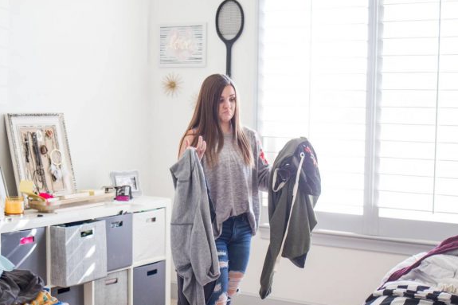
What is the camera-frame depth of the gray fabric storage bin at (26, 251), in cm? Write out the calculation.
Opposite edges: (43, 227), (43, 281)
True span across the line of sight: about 29.0 cm
Span in pixels = 281 - 227 = 54 px
Focal length: about 660 px
Depth = focal length * true span / span in pixels = 660 * 29.0 / 54 = 354.4 cm
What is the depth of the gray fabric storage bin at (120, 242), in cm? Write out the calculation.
Opposite edges: (118, 215), (120, 269)
True span across the line of sight: about 32.8 cm
Span in pixels = sqrt((120 - 118)^2 + (269 - 215)^2) = 54 px
Depth = focal length * true span / span in pixels = 660 * 32.8 / 54 = 400.9 cm
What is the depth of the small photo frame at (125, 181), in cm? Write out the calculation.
Opposite edges: (111, 182), (140, 182)
True span across the line of sight: about 19.6 cm
Span in pixels = 140 - 111 = 29 px
Depth = focal length * true span / span in pixels = 660 * 19.6 / 29 = 446.1 cm
